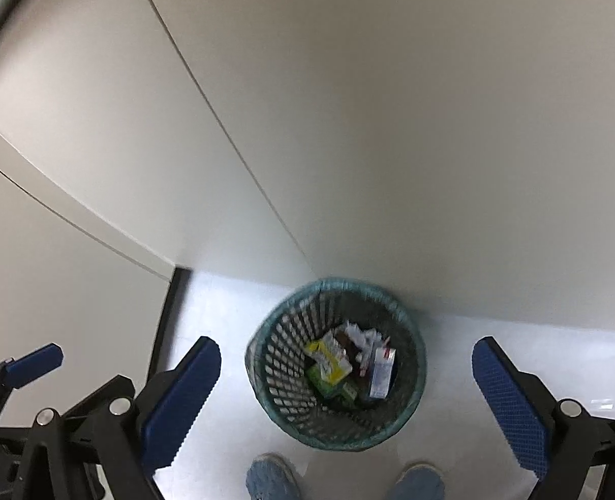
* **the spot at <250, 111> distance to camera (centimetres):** 18.8
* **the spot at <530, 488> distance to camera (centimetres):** 45.3
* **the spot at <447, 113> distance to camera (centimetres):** 14.6
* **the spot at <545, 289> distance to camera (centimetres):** 33.6
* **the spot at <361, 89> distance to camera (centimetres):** 14.9
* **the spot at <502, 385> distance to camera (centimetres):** 7.7
